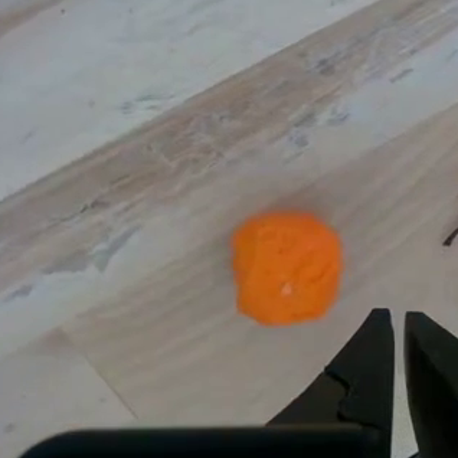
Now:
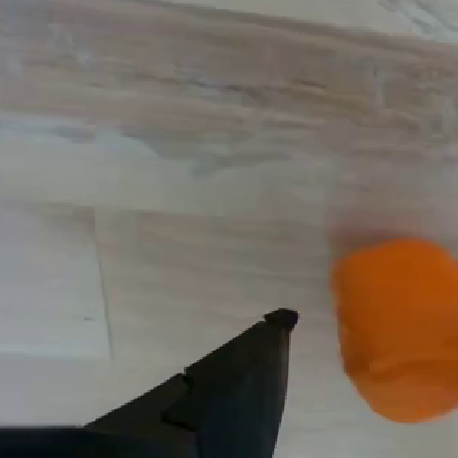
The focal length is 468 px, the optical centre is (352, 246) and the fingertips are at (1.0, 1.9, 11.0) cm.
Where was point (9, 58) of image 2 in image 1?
out of view
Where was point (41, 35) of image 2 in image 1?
out of view
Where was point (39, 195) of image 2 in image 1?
[26, 339]
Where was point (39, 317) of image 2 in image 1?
[76, 417]
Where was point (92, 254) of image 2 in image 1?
[81, 359]
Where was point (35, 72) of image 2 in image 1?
out of view
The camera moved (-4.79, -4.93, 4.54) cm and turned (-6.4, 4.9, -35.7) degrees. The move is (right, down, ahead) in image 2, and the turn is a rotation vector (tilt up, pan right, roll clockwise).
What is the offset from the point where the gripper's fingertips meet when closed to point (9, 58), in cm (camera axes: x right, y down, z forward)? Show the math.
In image 1: out of view, so can't triangulate
Depth ≈ 9.2 cm
Right of the camera = (x − centre x) × depth / focal length = (9 − 352) × 9.2 / 468 = -6.7 cm
Down from the camera = (y − centre y) × depth / focal length = (58 − 246) × 9.2 / 468 = -3.7 cm
From the fingertips = (right, down, depth) − fingertips = (-6.7, -3.7, 9.2) − (1.0, 1.9, 11.0) = (-7.7, -5.6, -1.8) cm
Would the fingertips close on that exact spot? no
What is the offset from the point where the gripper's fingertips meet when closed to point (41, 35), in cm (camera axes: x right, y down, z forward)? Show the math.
In image 1: out of view, so can't triangulate
Depth ≈ 9.0 cm
Right of the camera = (x − centre x) × depth / focal length = (41 − 352) × 9.0 / 468 = -6.0 cm
Down from the camera = (y − centre y) × depth / focal length = (35 − 246) × 9.0 / 468 = -4.1 cm
From the fingertips = (right, down, depth) − fingertips = (-6.0, -4.1, 9.0) − (1.0, 1.9, 11.0) = (-7.0, -6.0, -2.0) cm
Would the fingertips close on that exact spot? no
